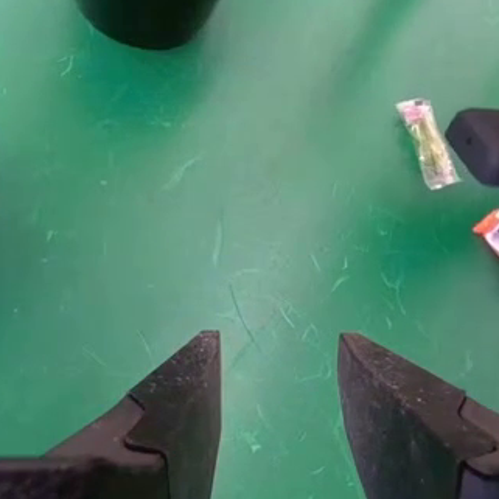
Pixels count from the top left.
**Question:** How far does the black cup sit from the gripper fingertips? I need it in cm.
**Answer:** 30.0 cm

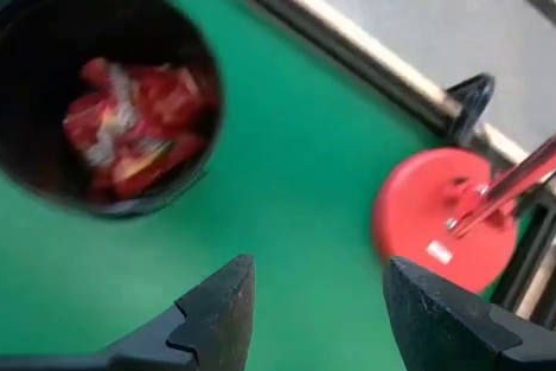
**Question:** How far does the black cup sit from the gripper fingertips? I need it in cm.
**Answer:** 26.1 cm

